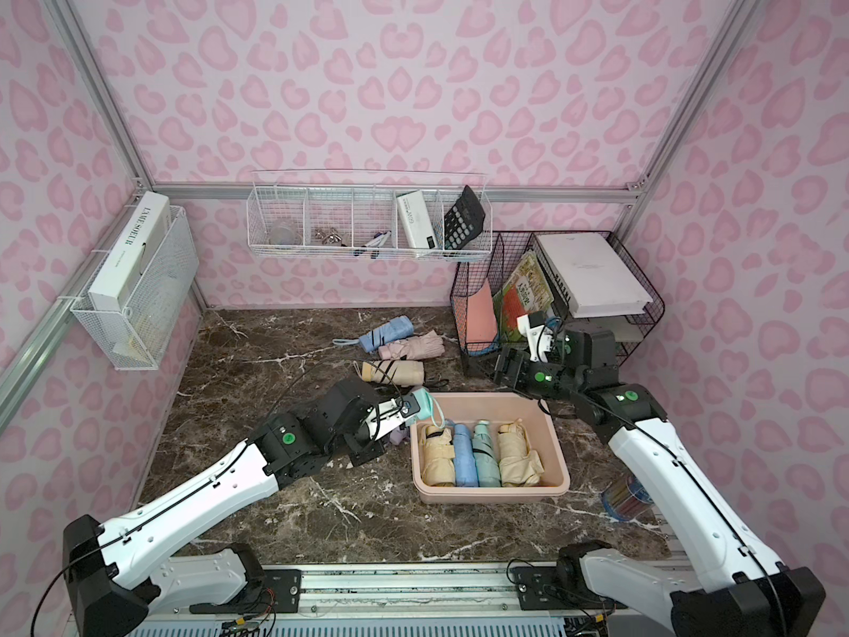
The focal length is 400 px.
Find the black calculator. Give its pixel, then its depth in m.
(462, 222), 0.934 m
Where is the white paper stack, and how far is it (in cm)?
(594, 280), 95.2 cm
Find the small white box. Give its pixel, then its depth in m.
(415, 213), 0.929 m
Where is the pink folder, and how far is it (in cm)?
(483, 321), 114.3 cm
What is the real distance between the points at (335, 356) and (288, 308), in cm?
25.1
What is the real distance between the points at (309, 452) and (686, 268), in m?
0.92
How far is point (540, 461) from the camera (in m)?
0.83
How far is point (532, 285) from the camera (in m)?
1.02
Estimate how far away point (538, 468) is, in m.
0.82
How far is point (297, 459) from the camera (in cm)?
47.7
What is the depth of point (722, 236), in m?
0.79
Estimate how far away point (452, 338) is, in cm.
114.9
